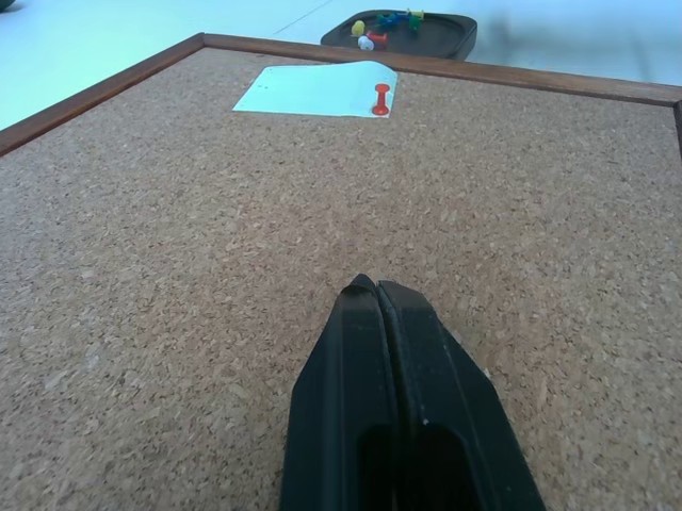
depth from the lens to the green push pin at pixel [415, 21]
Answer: I'd estimate 27.8 cm.
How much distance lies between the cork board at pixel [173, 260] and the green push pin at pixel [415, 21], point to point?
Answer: Best guess: 24.1 cm.
